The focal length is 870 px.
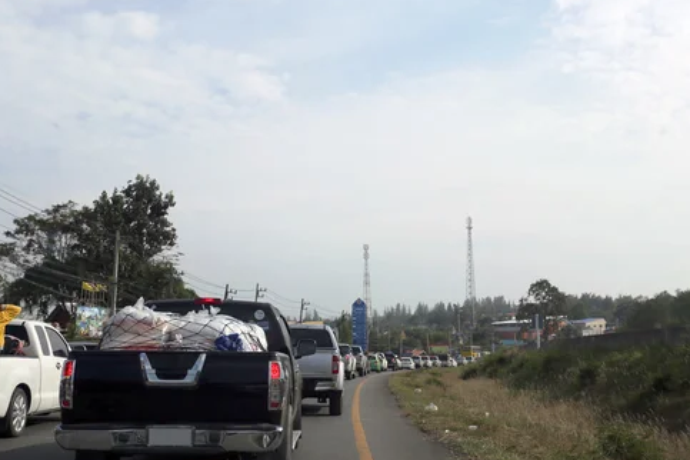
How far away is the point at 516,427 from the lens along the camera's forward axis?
15457 millimetres

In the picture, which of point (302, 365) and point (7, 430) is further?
point (302, 365)

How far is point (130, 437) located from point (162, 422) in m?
0.30

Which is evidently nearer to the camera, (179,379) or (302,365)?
(179,379)

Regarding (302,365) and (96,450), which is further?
(302,365)

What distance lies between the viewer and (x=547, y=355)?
40.5 metres

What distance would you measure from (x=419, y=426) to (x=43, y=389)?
22.4ft

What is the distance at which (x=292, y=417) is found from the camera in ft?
30.5

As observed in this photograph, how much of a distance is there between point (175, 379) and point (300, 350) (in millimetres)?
3412

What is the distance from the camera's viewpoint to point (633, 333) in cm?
3093

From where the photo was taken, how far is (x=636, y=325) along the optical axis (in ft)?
120

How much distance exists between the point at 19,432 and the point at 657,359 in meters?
18.6

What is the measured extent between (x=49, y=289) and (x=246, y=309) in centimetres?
6087

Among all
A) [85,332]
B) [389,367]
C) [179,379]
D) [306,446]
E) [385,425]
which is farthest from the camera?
[389,367]

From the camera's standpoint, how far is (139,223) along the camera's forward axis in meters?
67.0

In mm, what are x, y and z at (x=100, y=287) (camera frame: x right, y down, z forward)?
(-18682, 4429, 66737)

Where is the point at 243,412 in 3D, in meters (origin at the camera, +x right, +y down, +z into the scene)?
(-0.91, 1.63, 7.81)

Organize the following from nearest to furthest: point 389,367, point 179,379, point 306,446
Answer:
point 179,379 → point 306,446 → point 389,367

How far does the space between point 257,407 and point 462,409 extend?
44.1 ft

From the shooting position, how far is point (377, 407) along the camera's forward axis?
22.0 metres

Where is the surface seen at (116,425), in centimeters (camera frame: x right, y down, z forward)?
(-204, 174, 777)

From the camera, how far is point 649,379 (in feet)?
77.1

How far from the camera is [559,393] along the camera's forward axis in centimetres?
3015
